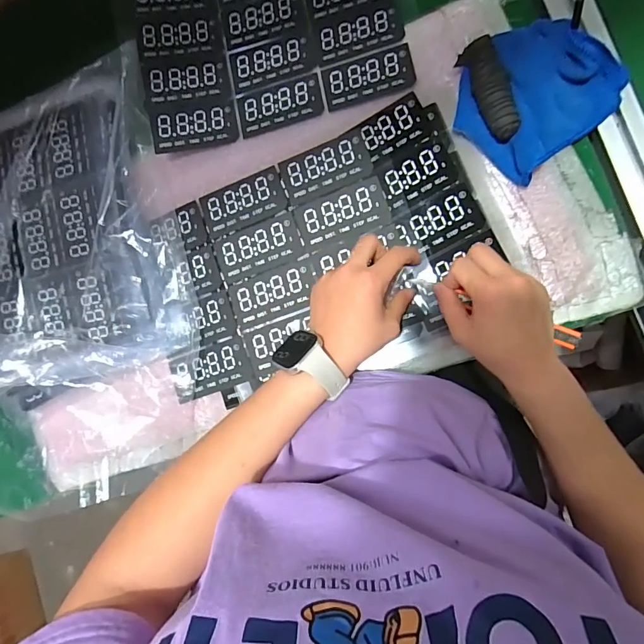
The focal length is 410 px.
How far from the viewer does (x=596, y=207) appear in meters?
0.386

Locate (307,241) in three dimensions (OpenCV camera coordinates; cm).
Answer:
(-1.5, -8.3, 42.9)

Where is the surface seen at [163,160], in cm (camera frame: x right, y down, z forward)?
(-17.4, -17.9, 45.7)

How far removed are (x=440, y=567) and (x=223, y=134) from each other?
0.435m

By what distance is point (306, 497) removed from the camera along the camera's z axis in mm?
240

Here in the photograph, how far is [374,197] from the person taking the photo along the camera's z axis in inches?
16.43

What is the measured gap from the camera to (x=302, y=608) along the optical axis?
17.0 centimetres

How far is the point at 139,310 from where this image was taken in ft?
1.468

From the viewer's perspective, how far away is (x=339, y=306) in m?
0.351

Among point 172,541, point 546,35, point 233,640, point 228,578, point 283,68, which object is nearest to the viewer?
point 233,640

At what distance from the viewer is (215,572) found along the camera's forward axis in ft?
0.635

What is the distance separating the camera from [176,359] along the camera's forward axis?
44.8 cm

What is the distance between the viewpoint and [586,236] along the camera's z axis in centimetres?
38.5

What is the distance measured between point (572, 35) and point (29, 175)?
567mm

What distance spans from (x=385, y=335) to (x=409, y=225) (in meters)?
0.124

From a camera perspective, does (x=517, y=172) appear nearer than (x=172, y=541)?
No

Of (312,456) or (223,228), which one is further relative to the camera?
(223,228)

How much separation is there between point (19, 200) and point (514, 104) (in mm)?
530

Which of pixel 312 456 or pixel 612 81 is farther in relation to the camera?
pixel 612 81

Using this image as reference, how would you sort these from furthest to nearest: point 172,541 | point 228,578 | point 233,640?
1. point 172,541
2. point 228,578
3. point 233,640

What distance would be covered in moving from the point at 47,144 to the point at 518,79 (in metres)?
0.500

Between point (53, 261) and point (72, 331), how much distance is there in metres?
0.084

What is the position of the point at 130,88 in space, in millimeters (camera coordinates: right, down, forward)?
(-205, -250, 443)
